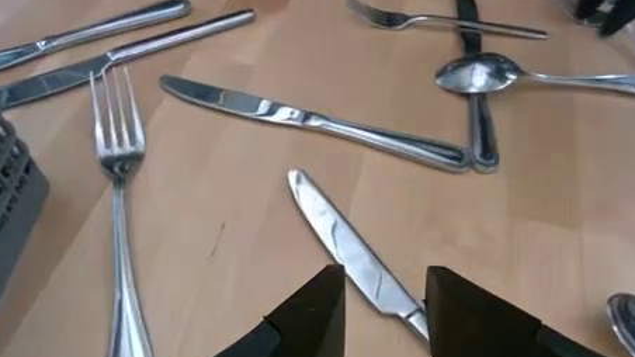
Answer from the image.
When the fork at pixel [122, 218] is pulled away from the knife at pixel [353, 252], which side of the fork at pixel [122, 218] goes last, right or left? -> right
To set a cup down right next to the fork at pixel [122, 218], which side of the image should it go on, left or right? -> left
